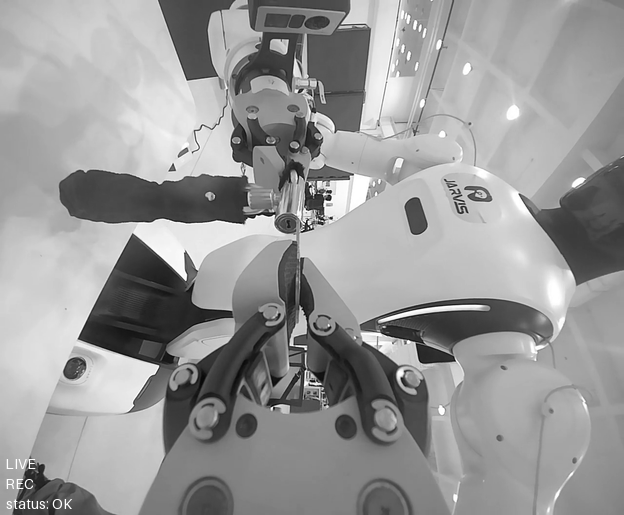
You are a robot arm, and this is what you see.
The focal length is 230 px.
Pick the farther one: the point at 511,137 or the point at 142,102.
The point at 511,137
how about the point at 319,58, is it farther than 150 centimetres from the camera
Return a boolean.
True
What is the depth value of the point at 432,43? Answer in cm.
463 centimetres
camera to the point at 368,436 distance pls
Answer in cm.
6 centimetres
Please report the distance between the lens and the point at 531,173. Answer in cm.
342 centimetres
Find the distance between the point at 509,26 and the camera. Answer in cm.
314 centimetres
